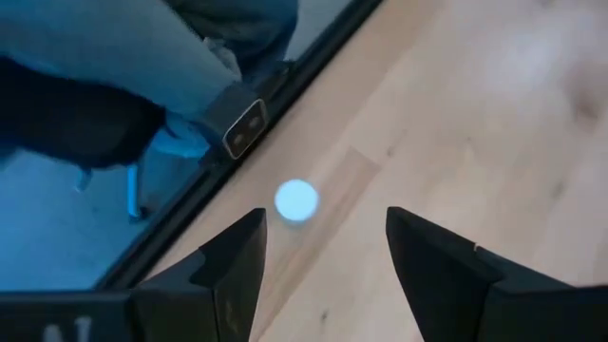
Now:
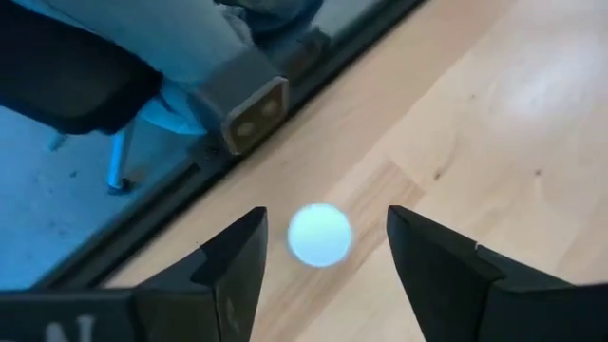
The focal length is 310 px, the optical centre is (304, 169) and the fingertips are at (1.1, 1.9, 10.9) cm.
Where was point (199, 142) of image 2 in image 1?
[205, 154]
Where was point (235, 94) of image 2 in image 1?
[228, 115]
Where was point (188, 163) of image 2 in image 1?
[200, 172]
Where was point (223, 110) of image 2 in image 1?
[221, 128]
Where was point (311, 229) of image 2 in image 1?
[293, 205]
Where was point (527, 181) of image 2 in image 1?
[460, 148]
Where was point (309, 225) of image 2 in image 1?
[292, 202]
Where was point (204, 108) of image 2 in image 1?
[208, 129]
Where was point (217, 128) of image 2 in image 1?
[218, 141]
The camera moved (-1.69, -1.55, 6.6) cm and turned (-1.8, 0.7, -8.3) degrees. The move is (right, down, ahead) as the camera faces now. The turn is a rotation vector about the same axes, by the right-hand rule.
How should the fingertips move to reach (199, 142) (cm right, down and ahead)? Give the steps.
Match in image 1: (205, 154)
Lens distortion: small
Without the rotation = (205, 154) rotated by (1.8, -0.7, 8.3) degrees = (204, 130)
Shift in y = 130 - 142 = -12 px
Pixels from centre = 130 - 169 = -39 px
Depth = (focal length * move down - pixels from centre * move ahead) / shift = (310 * (-1.55) - (-39) * 6.6) / (-12) = (-480.5 - (-257.4)) / (-12) = -223.1 / (-12) = 18.6 cm
Right of the camera = (x - centre x) * depth / focal length = (199 - 304) * 18.6 / 310 = -6.3 cm
Down from the camera = (y - centre y) * depth / focal length = (142 - 169) * 18.6 / 310 = -1.6 cm
From the fingertips = (right, down, depth) - fingertips = (-6.3, -1.6, 18.6) - (1.1, 1.9, 10.9) = (-7.4, -3.5, 7.7) cm
If I closed now, would that point be between the fingertips? no
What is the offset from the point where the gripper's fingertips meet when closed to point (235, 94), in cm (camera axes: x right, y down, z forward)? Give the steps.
Match in image 1: (228, 115)
Lens distortion: small
Without the rotation = (228, 115) rotated by (1.8, -0.7, 8.3) degrees = (233, 94)
Shift in x = 233 - 235 = -2 px, too small to triangulate
Estimated depth ≈ 15.0 cm
Right of the camera = (x - centre x) * depth / focal length = (235 - 304) * 15.0 / 310 = -3.3 cm
Down from the camera = (y - centre y) * depth / focal length = (94 - 169) * 15.0 / 310 = -3.6 cm
From the fingertips = (right, down, depth) - fingertips = (-3.3, -3.6, 15.0) - (1.1, 1.9, 10.9) = (-4.4, -5.5, 4.1) cm
If I closed now, would that point be between the fingertips? no
